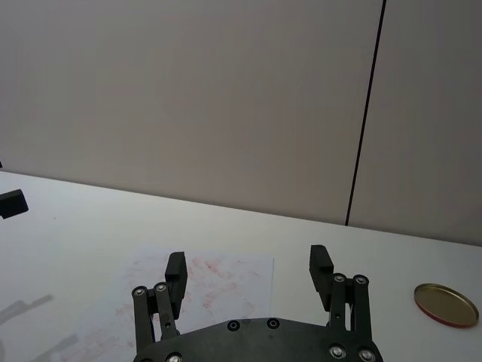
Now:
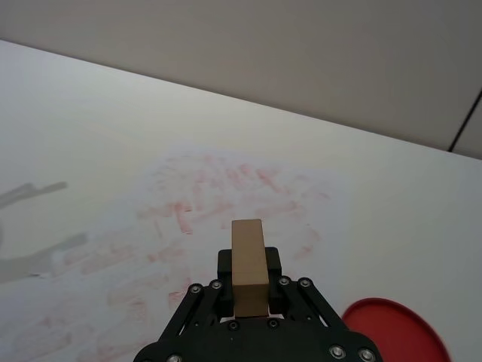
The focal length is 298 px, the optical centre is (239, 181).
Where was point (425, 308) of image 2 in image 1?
hidden
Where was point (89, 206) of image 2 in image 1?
[75, 311]
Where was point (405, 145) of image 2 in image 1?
[313, 224]
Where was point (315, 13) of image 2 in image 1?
[235, 140]
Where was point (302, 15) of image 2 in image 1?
[226, 142]
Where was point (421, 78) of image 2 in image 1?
[313, 178]
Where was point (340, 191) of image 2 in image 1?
[267, 269]
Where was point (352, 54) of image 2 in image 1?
[265, 165]
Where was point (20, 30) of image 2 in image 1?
out of view
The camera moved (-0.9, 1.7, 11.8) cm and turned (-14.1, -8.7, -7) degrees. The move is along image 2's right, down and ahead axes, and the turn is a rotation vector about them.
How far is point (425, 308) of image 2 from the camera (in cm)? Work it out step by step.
Same point in image 1: hidden, so can't triangulate
Depth by eye ≈ 20.3 cm
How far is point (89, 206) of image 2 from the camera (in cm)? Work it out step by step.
Same point in image 1: (75, 311)
Lens distortion: small
Corrected for the turn = (75, 311) rotated by (14.1, 8.7, 7) degrees = (129, 210)
Disparity in x = 129 - 89 = 40 px
Pixels from centre = 129 - 239 = -110 px
Depth = (focal length * move right - pixels from centre * move ahead) / disparity = (298 * (-0.9) - (-110) * 11.8) / 40 = (-268.2 - (-1298)) / 40 = 1029.8 / 40 = 25.7 cm
